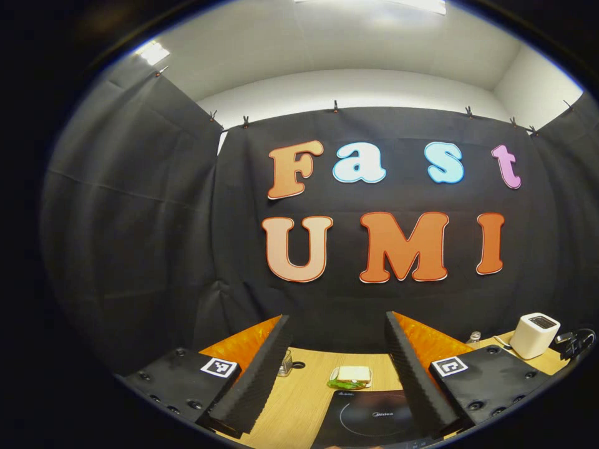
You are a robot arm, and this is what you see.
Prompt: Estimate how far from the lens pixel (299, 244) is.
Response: Approx. 76.3 centimeters

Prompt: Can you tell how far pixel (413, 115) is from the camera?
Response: Approx. 71.4 centimeters

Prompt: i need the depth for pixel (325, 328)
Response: Approx. 68.8 centimeters

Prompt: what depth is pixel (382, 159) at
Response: Approx. 71.1 centimeters

